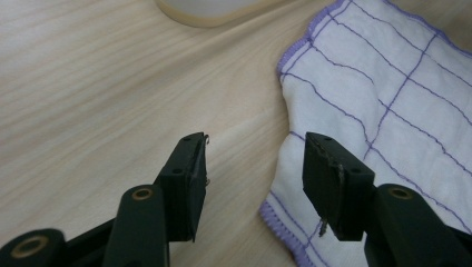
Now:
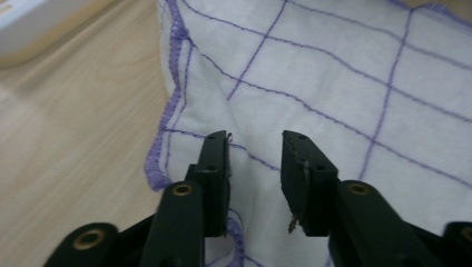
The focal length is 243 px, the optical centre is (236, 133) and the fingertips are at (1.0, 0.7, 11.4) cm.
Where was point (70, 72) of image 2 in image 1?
[249, 49]
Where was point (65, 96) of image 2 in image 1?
[244, 67]
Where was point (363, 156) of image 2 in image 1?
out of view
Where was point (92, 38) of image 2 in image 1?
[267, 25]
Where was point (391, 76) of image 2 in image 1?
out of view
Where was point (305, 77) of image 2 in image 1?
[445, 125]
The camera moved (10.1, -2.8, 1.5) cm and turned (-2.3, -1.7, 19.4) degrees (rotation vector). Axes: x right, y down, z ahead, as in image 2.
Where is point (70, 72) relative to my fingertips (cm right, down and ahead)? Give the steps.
Match in image 1: (249, 49)
Lens distortion: small
Corrected for the turn = (249, 49) rotated by (2.3, 1.7, -19.4) degrees = (226, 37)
Disparity in x = 226 - 70 = 156 px
Pixels from centre = 226 - 236 = -10 px
Depth = (focal length * move right - pixels from centre * move ahead) / disparity = (243 * 10.1 - (-10) * 1.5) / 156 = (2454.3 - (-15)) / 156 = 2469.3 / 156 = 15.8 cm
Right of the camera = (x - centre x) * depth / focal length = (70 - 236) * 15.8 / 243 = -10.8 cm
Down from the camera = (y - centre y) * depth / focal length = (72 - 133) * 15.8 / 243 = -4.0 cm
Offset = (right, down, depth) - fingertips = (-10.8, -4.0, 15.8) - (1.0, 0.7, 11.4) = (-11.8, -4.7, 4.4) cm
If I closed now, would that point be between the fingertips? no
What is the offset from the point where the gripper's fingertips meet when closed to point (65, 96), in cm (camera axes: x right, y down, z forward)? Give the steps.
Match in image 1: (244, 67)
Lens distortion: small
Corrected for the turn = (244, 67) rotated by (2.3, 1.7, -19.4) degrees = (227, 56)
Disparity in x = 227 - 65 = 162 px
Pixels from centre = 227 - 236 = -9 px
Depth = (focal length * move right - pixels from centre * move ahead) / disparity = (243 * 10.1 - (-9) * 1.5) / 162 = (2454.3 - (-13.5)) / 162 = 2467.8 / 162 = 15.2 cm
Right of the camera = (x - centre x) * depth / focal length = (65 - 236) * 15.2 / 243 = -10.7 cm
Down from the camera = (y - centre y) * depth / focal length = (96 - 133) * 15.2 / 243 = -2.3 cm
Offset = (right, down, depth) - fingertips = (-10.7, -2.3, 15.2) - (1.0, 0.7, 11.4) = (-11.7, -3.0, 3.8) cm
If I closed now, would that point be between the fingertips? no
